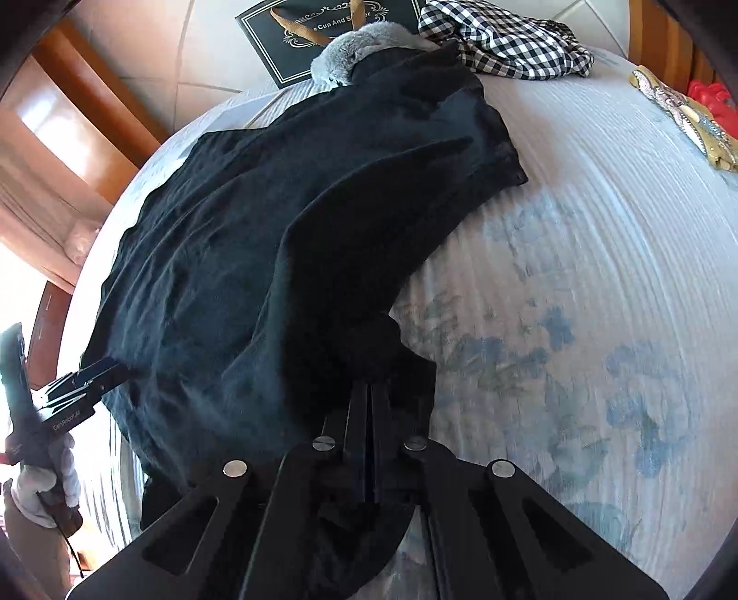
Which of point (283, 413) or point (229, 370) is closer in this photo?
point (283, 413)

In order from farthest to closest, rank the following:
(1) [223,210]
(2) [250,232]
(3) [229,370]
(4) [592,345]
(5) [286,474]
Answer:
(1) [223,210] → (2) [250,232] → (3) [229,370] → (4) [592,345] → (5) [286,474]

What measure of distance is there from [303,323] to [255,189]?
17.3 cm

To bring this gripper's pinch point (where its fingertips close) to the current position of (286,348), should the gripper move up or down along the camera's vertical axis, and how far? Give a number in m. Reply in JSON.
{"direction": "up", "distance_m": 0.020}

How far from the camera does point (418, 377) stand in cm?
12.8

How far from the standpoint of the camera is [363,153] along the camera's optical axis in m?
0.197

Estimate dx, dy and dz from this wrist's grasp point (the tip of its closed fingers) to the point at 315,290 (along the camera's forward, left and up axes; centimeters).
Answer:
(0.4, 2.6, 4.6)

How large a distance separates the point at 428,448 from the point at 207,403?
0.152 meters

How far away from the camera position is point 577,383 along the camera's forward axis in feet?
0.355

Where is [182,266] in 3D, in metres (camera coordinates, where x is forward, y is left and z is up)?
(0.225, 0.173, 0.042)

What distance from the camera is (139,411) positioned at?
7.27 inches

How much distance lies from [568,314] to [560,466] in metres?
0.078

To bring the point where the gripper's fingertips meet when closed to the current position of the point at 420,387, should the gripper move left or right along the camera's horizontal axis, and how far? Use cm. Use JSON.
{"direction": "right", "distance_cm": 2.4}

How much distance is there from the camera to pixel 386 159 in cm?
16.4

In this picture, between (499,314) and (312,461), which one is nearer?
(312,461)

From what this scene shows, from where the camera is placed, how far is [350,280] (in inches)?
5.62

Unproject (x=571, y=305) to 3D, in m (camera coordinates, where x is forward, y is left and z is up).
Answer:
(0.123, -0.109, 0.003)

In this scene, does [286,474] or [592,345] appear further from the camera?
[592,345]

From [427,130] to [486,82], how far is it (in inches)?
5.69

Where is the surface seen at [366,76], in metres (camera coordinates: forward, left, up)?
(0.233, 0.000, 0.257)

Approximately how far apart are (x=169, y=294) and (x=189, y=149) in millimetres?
352

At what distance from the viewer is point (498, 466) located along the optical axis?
6.6cm

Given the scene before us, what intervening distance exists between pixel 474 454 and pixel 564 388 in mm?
55

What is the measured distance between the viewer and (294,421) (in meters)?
0.125

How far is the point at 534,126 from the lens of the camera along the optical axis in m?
0.176

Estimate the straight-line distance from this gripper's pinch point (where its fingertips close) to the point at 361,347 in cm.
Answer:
2.0

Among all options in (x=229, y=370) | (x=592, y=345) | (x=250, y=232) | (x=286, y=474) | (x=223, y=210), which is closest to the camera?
(x=286, y=474)
